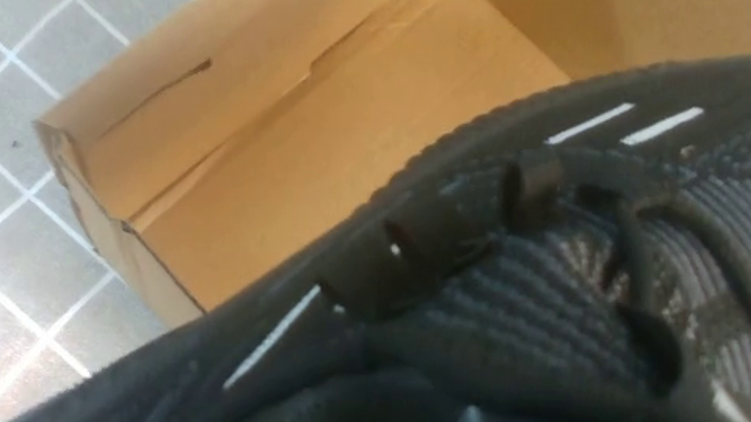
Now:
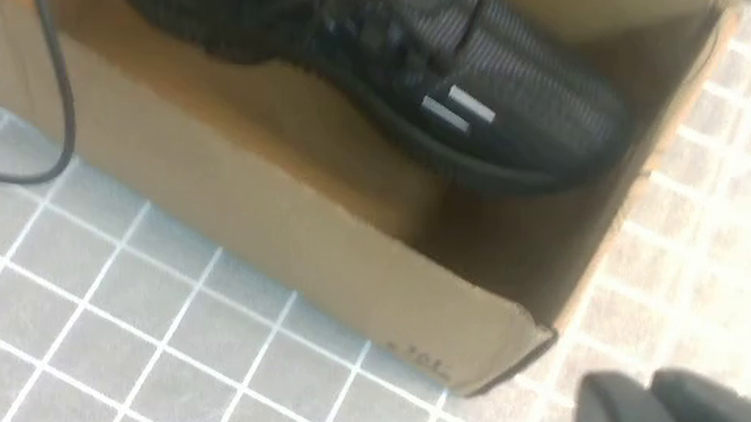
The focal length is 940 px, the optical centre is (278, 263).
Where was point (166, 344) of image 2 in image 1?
out of view
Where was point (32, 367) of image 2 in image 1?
out of view
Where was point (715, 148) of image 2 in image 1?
out of view
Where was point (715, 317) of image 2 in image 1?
out of view
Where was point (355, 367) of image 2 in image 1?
out of view
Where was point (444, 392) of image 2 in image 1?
out of view
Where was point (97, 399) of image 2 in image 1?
out of view
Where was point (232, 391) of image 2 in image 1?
out of view
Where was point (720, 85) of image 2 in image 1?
out of view
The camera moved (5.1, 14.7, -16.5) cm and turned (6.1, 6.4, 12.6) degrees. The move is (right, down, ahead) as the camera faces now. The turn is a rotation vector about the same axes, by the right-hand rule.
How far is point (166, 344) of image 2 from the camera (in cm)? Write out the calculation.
In image 1: out of view, so can't triangulate
Depth ≈ 49.9 cm
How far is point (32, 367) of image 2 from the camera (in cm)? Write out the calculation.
In image 1: out of view, so can't triangulate
Depth ≈ 48.7 cm
